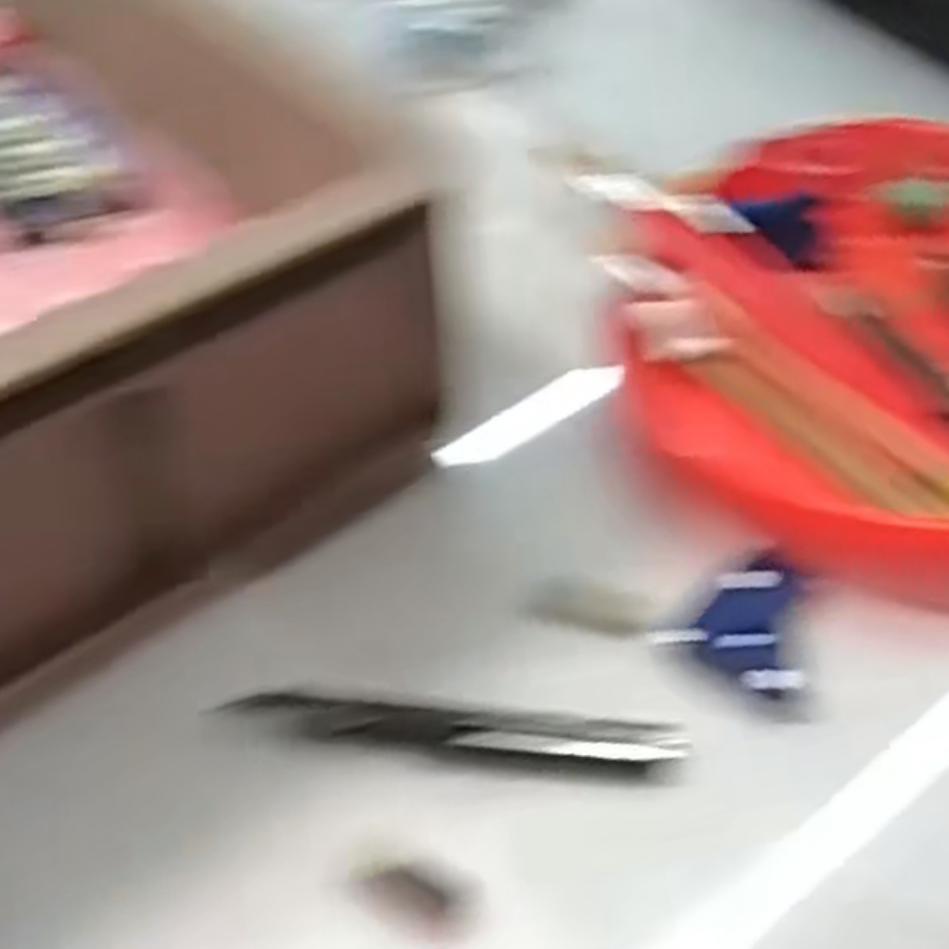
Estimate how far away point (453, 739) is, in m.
0.389
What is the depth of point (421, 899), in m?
0.354
